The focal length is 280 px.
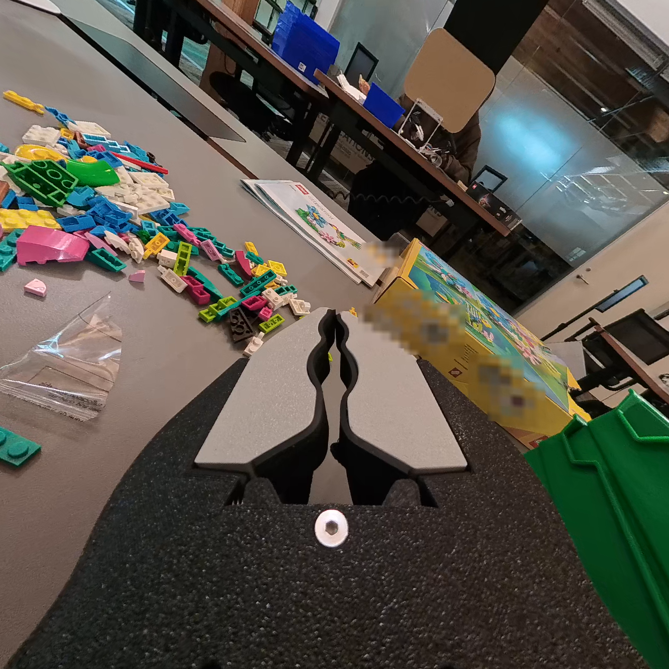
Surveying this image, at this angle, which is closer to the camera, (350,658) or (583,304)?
(350,658)

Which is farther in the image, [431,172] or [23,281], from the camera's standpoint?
[431,172]

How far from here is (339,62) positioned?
3.118 meters

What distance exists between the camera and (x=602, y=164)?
2768 mm

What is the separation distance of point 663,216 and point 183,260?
4.324m

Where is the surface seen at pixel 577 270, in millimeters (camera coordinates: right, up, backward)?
(2712, 712, -3127)

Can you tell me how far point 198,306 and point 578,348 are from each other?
261.3cm

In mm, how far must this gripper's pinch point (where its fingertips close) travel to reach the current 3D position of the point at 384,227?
1811

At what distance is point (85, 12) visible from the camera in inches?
17.38

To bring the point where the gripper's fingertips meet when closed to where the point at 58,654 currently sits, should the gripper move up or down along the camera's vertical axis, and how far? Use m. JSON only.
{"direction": "down", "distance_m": 0.055}

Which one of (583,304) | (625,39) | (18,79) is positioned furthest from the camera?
(583,304)

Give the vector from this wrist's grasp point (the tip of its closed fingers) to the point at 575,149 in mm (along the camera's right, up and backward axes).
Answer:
(2393, 1830, -2645)

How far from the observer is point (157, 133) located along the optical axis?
31.8cm

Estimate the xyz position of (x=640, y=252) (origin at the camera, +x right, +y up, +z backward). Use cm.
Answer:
(319.2, 85.1, -292.3)

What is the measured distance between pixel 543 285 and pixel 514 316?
1.525ft

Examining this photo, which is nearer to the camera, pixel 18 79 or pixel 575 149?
pixel 18 79

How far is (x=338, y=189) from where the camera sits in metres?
3.340

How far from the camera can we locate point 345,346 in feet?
0.331

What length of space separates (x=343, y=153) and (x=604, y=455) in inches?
165.55

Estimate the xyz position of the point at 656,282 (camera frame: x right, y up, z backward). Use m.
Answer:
(3.428, 0.551, -2.987)

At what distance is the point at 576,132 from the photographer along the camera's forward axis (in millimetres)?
2739

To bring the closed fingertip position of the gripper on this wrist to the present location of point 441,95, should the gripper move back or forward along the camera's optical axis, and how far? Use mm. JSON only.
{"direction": "forward", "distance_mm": 1093}

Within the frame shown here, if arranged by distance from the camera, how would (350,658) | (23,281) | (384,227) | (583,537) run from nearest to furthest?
(350,658)
(583,537)
(23,281)
(384,227)

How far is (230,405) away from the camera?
3.04 inches

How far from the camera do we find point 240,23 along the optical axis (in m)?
1.641

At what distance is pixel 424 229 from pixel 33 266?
3.831 m

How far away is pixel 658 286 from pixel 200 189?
4517 millimetres
